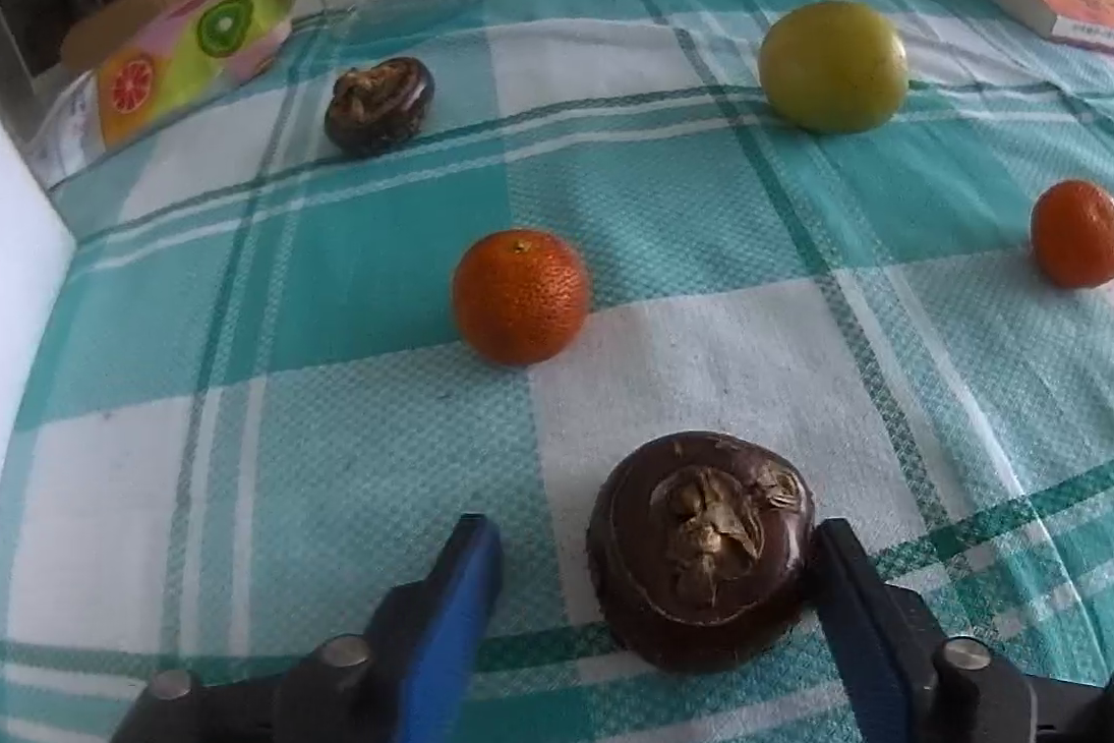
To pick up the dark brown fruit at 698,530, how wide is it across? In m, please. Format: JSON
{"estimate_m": 0.039}
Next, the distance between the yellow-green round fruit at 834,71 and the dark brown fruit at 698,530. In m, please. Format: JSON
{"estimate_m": 0.154}
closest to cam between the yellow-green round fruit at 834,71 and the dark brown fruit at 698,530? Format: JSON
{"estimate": "dark brown fruit"}
